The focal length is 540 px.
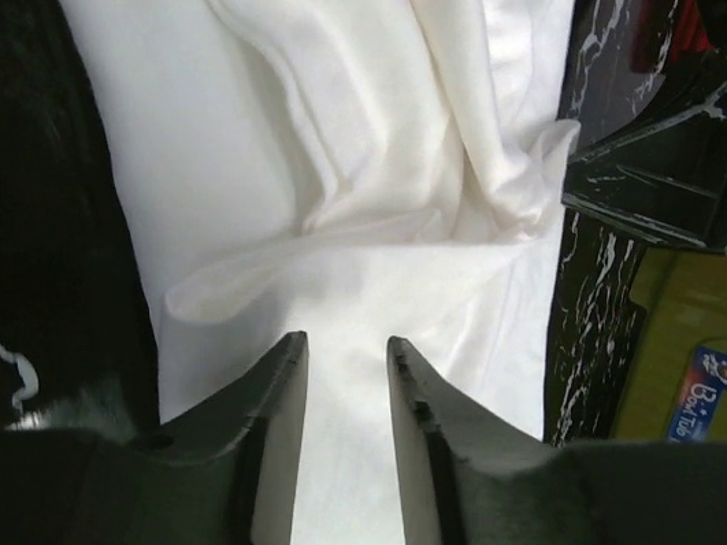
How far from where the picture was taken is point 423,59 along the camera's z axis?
0.536 ft

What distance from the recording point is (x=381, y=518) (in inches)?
9.07

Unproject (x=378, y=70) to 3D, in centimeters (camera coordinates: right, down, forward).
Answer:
(0.4, -5.9, 15.6)

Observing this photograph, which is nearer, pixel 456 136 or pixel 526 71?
pixel 456 136

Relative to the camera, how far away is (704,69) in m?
0.266

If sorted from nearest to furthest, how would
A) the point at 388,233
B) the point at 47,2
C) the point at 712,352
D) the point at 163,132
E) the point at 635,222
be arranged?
1. the point at 47,2
2. the point at 163,132
3. the point at 388,233
4. the point at 635,222
5. the point at 712,352

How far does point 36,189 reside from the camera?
0.107 meters

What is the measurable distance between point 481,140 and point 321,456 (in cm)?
12.3

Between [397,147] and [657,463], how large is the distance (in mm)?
147

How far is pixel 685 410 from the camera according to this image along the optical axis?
1.583ft

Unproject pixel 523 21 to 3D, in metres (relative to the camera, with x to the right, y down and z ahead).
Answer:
(0.060, -0.094, 0.200)

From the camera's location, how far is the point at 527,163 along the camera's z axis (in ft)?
0.652

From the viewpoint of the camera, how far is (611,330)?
0.502 metres

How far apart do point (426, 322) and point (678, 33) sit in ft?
1.057

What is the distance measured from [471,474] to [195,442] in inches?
1.62

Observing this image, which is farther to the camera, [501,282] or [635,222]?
[635,222]

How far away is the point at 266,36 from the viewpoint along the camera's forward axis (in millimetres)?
130

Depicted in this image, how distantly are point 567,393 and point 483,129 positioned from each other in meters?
0.347

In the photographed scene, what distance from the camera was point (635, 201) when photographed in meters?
0.254

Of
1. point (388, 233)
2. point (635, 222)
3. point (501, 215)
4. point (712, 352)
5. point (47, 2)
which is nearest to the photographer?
point (47, 2)

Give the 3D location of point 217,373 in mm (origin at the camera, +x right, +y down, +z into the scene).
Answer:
(-40, 28, 146)

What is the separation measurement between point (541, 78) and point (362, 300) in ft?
0.426

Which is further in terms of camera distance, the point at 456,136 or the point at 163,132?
the point at 456,136
